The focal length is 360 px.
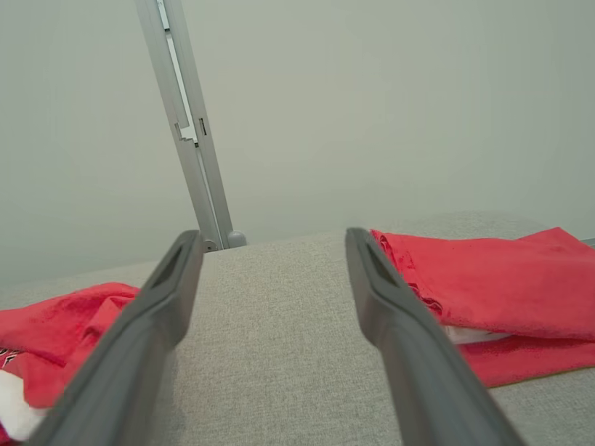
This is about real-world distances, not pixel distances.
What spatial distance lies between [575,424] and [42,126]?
770 mm

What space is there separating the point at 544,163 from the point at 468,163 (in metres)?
0.15

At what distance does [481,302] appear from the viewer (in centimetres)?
27.4

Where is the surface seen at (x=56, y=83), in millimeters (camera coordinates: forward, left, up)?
(555, 407, 237)

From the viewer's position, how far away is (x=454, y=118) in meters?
0.66

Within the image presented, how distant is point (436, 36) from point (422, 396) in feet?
2.17

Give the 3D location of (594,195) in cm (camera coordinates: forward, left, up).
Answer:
(77.2, -60.1, 5.7)

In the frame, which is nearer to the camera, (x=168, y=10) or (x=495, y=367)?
(x=495, y=367)

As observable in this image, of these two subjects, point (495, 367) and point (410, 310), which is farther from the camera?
point (495, 367)

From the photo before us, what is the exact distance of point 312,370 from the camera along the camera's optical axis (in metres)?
0.28

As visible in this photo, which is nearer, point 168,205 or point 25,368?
point 25,368

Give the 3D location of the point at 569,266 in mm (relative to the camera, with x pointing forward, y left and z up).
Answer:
(314, -222, -36)

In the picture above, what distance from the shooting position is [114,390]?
61 millimetres

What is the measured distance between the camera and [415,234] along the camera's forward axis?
46.2cm

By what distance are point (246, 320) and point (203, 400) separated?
8.6cm

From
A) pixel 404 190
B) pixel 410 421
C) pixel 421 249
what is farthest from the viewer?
pixel 404 190

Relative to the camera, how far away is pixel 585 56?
643mm

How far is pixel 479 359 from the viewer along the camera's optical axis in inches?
10.38

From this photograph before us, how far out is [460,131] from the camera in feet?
2.21

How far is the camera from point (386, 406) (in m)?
0.25

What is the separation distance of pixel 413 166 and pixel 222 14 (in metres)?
0.43

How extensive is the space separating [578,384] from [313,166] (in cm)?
49.9

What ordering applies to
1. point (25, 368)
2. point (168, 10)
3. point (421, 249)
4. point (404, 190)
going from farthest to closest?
point (404, 190)
point (168, 10)
point (421, 249)
point (25, 368)
